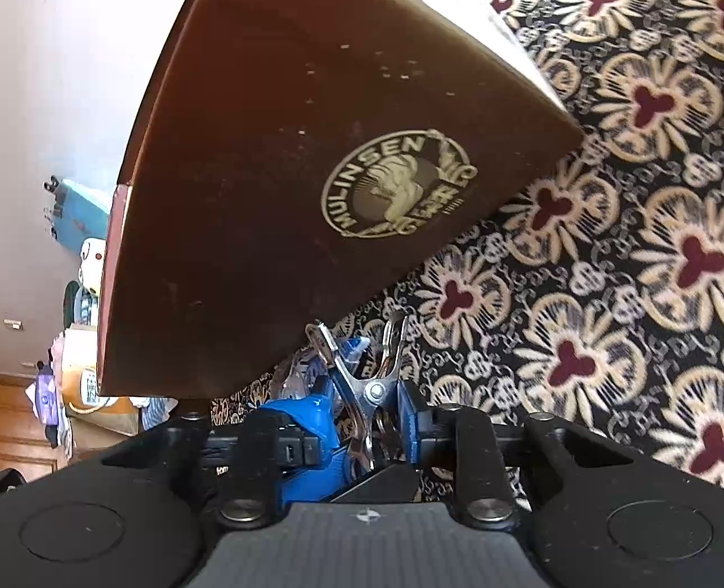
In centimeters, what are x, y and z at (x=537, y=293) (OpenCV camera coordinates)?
(5.3, 0.0, 11.9)

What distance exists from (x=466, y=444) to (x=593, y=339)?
0.053m

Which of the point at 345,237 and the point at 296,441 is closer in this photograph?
the point at 296,441

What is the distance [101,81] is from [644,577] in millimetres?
835

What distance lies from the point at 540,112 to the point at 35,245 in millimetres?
1251

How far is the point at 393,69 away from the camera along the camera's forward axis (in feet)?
0.246

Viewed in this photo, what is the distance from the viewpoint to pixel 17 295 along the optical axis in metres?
1.081

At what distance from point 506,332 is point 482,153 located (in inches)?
2.24

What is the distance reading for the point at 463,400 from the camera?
13.5 centimetres

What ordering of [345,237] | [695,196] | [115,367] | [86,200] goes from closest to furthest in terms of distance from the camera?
1. [695,196]
2. [345,237]
3. [115,367]
4. [86,200]

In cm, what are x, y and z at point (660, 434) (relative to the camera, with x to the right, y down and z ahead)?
(7.6, 3.6, 8.2)

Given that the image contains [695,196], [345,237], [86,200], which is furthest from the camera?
[86,200]

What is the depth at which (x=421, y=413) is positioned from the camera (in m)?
0.098

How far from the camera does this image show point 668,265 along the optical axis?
8.6cm

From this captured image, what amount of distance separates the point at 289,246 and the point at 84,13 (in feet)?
2.230

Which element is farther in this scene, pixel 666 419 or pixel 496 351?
pixel 496 351

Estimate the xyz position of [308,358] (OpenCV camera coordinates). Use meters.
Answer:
(-0.027, 0.032, 0.206)

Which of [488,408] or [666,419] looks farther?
[488,408]

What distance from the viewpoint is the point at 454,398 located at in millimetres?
139

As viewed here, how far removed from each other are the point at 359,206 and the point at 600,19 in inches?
4.26

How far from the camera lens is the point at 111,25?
47.5 centimetres

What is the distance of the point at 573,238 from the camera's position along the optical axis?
0.362ft

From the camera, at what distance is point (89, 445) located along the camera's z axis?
88.9 cm
